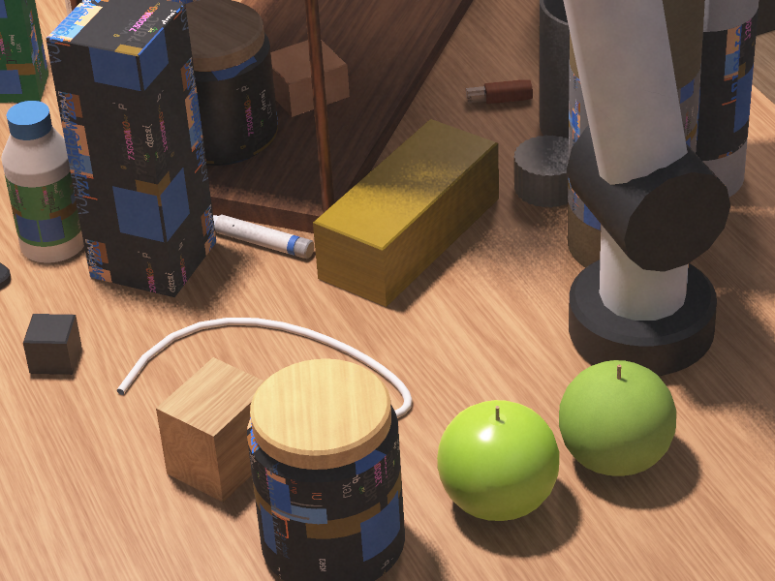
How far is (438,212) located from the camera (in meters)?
1.415

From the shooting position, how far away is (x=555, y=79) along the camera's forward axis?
4.919 ft

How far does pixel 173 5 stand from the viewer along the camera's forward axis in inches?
52.48

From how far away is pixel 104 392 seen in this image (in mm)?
1346

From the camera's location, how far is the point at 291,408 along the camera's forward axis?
3.776 feet

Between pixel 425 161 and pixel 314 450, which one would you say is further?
pixel 425 161

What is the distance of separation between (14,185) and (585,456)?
1.521 feet

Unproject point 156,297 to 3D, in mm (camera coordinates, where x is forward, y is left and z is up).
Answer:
(1420, 164, -5)

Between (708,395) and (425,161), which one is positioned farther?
(425,161)

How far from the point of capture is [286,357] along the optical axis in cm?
136.4

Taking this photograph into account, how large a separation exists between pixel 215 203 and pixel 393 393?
241 millimetres

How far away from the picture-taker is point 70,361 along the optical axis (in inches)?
53.24

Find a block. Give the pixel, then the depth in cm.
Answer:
(209, 429), 122.9 cm

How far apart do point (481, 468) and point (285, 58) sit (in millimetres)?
486

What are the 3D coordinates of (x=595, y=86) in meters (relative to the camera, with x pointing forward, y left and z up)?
(1.203, -0.125, 0.123)

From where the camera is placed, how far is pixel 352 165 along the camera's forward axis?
1.502 m

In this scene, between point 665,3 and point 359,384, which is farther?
point 665,3

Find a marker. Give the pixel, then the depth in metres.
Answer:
(263, 236), 1.449 metres

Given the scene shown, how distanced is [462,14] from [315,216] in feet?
1.019
